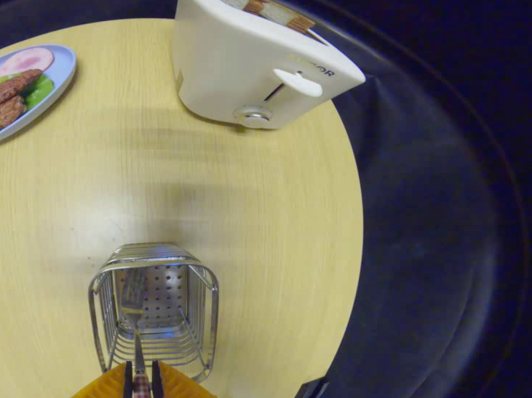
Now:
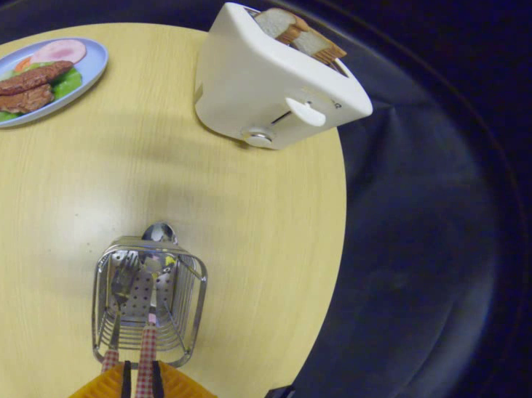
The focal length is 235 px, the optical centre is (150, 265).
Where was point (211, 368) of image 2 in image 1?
[238, 370]
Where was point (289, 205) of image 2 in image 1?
[299, 188]
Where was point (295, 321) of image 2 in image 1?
[322, 312]
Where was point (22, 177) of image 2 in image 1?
[10, 195]
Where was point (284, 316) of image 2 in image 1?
[310, 308]
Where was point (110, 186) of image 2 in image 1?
[103, 192]
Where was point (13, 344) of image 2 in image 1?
[33, 365]
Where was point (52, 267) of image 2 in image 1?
[57, 285]
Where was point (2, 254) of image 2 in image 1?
[5, 277]
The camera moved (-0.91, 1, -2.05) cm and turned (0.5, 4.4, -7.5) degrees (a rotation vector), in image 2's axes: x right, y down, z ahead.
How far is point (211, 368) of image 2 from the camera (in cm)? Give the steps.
In image 1: (238, 370)
Lens distortion: too large to triangulate
Depth by eye ≈ 30.0 cm
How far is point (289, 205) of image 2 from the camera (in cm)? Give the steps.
In image 1: (299, 188)
Lens distortion: too large to triangulate
Depth by eye ≈ 24.6 cm
